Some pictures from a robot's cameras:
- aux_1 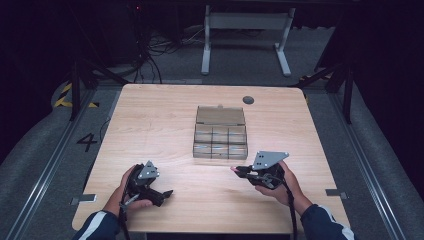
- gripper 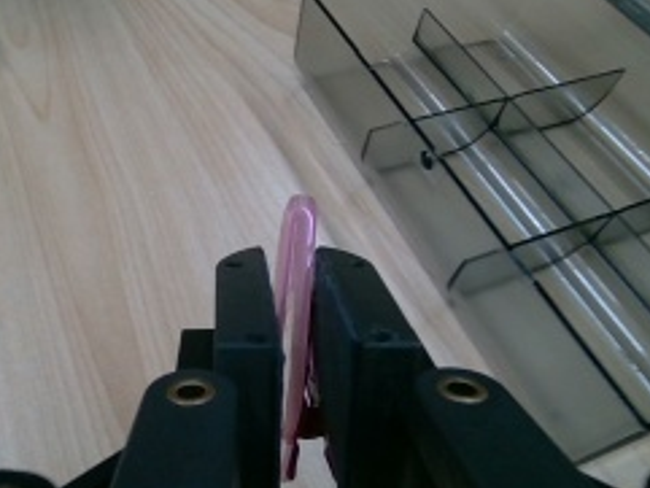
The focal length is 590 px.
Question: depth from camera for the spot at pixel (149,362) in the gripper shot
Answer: Approx. 17.4 centimeters

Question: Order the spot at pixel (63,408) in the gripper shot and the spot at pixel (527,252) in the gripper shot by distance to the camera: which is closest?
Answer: The spot at pixel (63,408) in the gripper shot

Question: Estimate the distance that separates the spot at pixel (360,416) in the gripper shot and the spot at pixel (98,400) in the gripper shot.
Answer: Approx. 11.6 centimeters

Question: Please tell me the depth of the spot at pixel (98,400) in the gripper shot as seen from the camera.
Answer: Approx. 16.5 centimeters

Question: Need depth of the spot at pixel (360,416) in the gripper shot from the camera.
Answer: Approx. 7.6 centimeters

